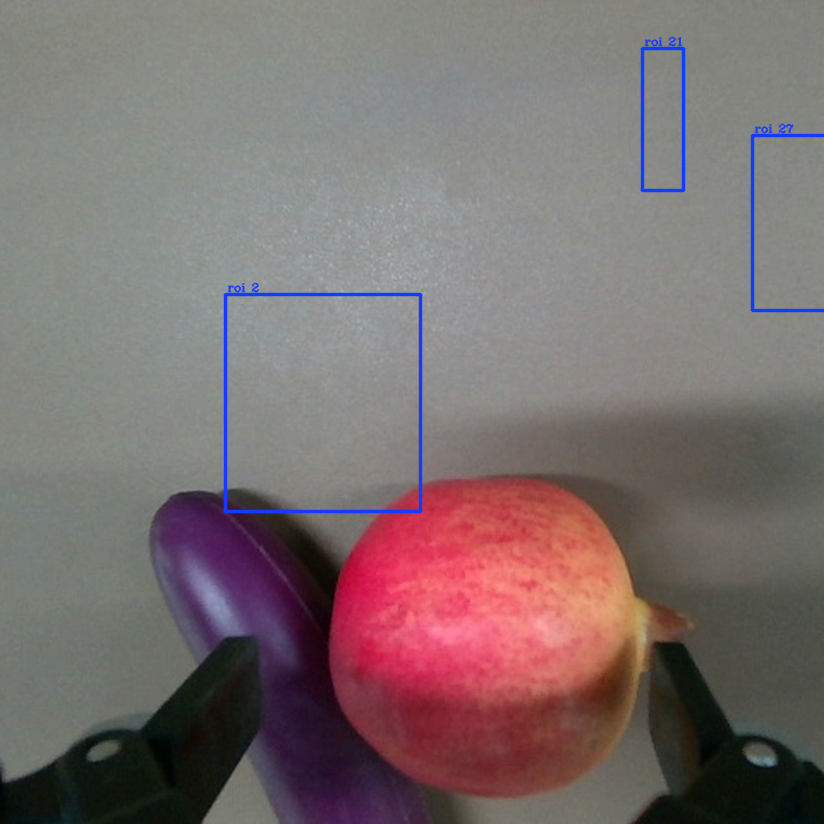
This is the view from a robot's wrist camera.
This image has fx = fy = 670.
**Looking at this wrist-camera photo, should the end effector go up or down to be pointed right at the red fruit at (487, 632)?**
up

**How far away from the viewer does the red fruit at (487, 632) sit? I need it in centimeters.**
around 13.4 centimetres

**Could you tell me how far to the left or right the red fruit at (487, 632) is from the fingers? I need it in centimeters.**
right: 0.7 centimetres

